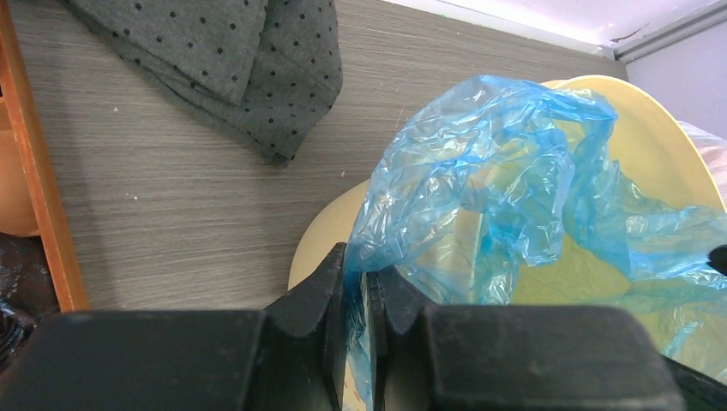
right of the claw: the round cream-yellow plastic bucket at (655, 124)? Yes.
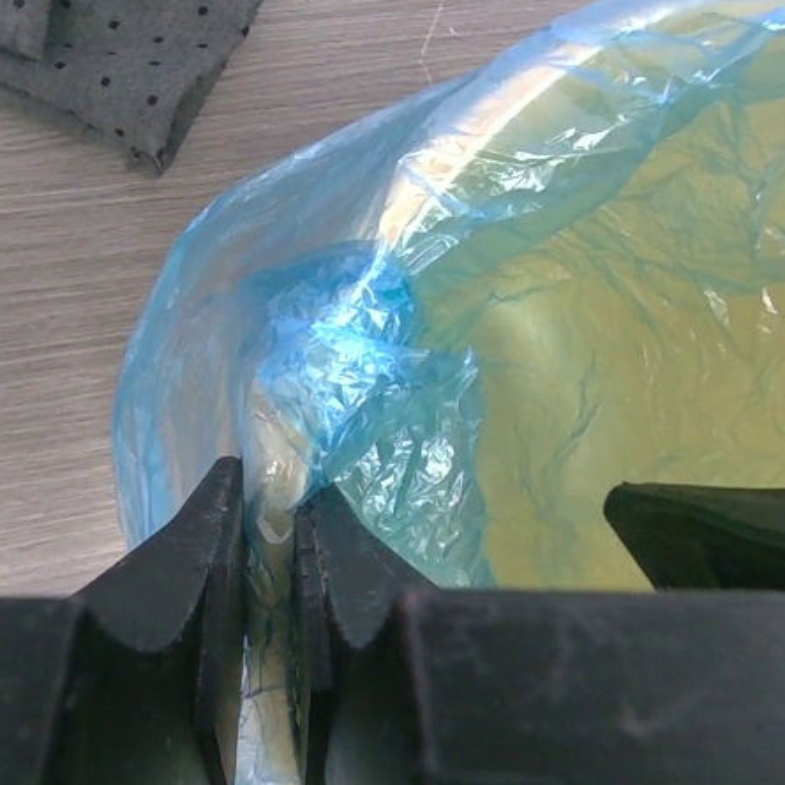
right of the claw: the trash bag at (662, 311)? Yes.
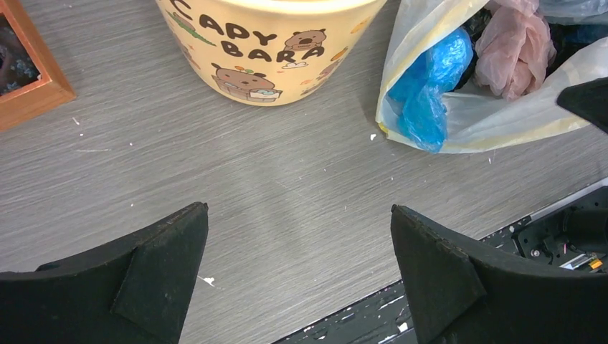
right of the claw: the trash bin at (267, 44)? No.
